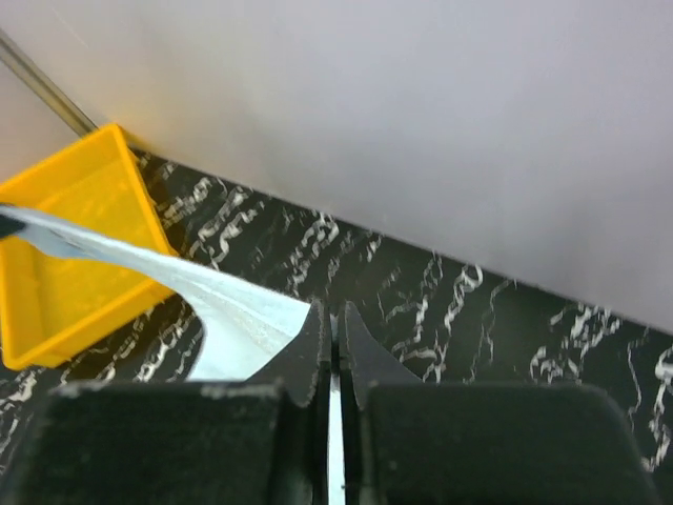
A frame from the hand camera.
farther target (pixel column 110, row 480, pixel column 314, row 330): pixel column 314, row 330
pixel column 51, row 311 depth (from camera) (centimetres): 62.0
camera distance difference pixel column 253, row 168 vs pixel column 617, row 68 (centimetres): 35.6
depth to pixel column 61, row 86 (centimetres): 69.4
depth reading for pixel column 379, row 38 (centimetres): 30.3
